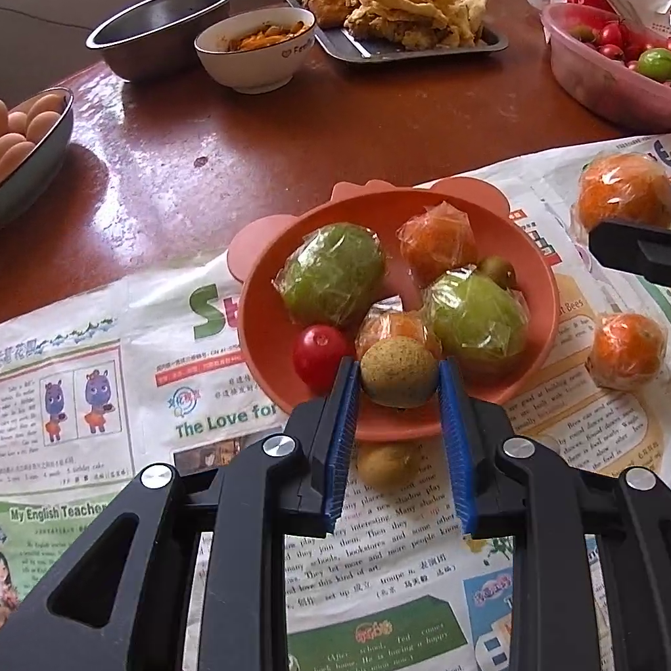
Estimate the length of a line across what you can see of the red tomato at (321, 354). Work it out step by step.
Physical size ≈ 2.7 cm
Edges: (299, 377), (343, 334)
Apparent size = √((343 - 299)² + (377 - 334)²) = 62 px
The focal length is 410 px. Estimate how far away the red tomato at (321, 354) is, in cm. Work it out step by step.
Depth = focal length × physical size / apparent size = 410 × 2.7 / 62 = 17.9 cm
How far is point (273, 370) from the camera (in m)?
0.172
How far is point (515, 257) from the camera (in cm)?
21.6
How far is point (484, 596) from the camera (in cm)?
13.5
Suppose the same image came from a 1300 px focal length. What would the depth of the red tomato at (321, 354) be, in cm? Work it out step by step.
Depth = focal length × physical size / apparent size = 1300 × 2.7 / 62 = 56.6 cm
